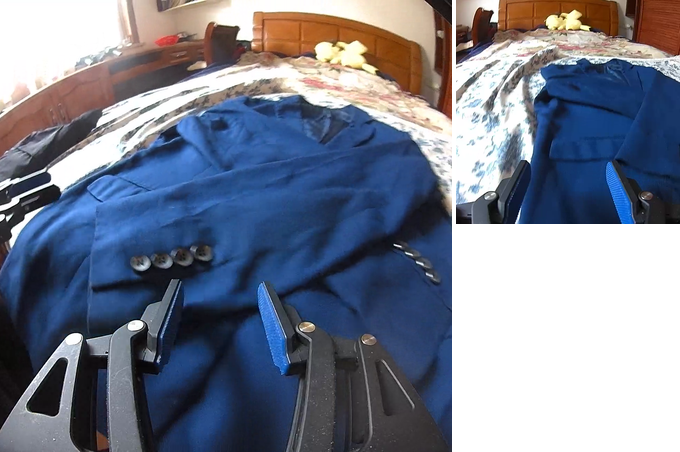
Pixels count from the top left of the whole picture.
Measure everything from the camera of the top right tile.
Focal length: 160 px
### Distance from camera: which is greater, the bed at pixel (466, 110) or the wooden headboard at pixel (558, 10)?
The wooden headboard.

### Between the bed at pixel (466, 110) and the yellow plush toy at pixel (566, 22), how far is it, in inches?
About 63.2 inches.

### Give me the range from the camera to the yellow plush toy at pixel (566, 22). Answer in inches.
About 61.3 inches.

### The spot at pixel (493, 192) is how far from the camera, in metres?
About 0.072 metres.

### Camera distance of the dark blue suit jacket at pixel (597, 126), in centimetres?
About 24.2 centimetres.

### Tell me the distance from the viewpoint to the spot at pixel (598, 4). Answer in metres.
About 1.671 metres.

